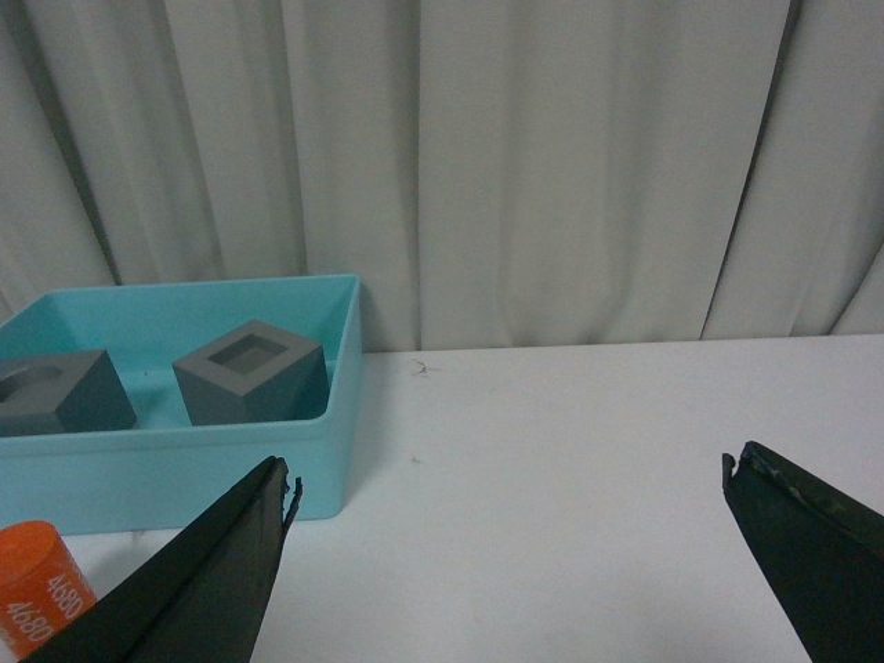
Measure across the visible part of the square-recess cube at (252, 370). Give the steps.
Real size ≈ 12.3 cm
Opposite edges: (176, 375), (325, 367)
Apparent size = √((325 − 176)² + (375 − 367)²) = 149 px
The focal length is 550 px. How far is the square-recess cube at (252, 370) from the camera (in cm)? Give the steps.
Depth = focal length × real size / apparent size = 550 × 12.3 / 149 = 45.4 cm
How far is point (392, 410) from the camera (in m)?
0.54
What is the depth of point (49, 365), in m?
0.46
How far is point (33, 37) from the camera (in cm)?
46.6
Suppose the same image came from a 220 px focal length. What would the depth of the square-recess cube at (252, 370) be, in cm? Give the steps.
Depth = focal length × real size / apparent size = 220 × 12.3 / 149 = 18.2 cm
